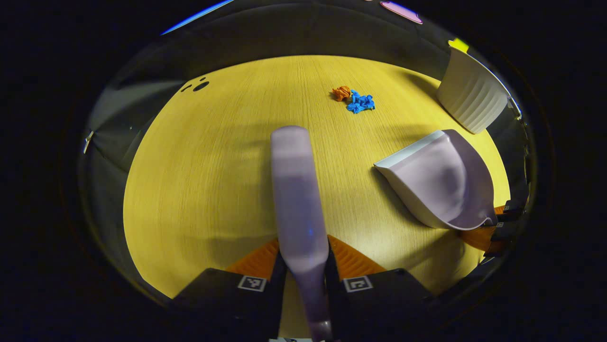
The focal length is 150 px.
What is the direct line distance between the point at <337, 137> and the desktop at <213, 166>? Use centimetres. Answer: about 17.4 cm
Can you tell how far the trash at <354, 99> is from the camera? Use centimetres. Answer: about 20.2 cm
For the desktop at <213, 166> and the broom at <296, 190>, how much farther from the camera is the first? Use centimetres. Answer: about 6.4 cm
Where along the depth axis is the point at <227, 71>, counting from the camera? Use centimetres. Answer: about 29.6 cm
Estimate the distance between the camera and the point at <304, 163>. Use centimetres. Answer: about 12.6 cm
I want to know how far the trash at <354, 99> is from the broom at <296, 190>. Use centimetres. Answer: about 19.0 cm
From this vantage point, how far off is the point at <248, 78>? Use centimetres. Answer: about 26.4 cm
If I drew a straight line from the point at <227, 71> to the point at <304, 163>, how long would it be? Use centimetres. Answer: about 42.4 cm
